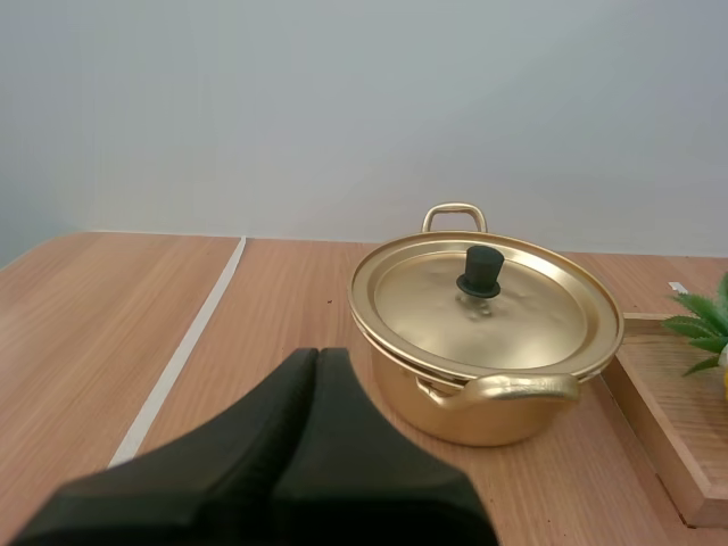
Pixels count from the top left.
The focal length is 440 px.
In terms of distance from the camera, does pixel (81,63) exceed pixel (383,331)? Write 1 for yes and 0 for no.
Answer:
1
How far back is pixel (156,167) relative to pixel (601,292), as seen by the camera in centimetres?
Answer:
17.0 centimetres
How far do you reckon the pot at (478,404) is from pixel (383,331) in centimetres?
Answer:
6.7 centimetres
Find the distance between pixel (607,118) and the camera. Use centimetres.
Answer:
42.9 centimetres
Need the camera-distance difference: pixel (428,146) minus pixel (575,391). Use centimetres.
Answer:
25.3 centimetres
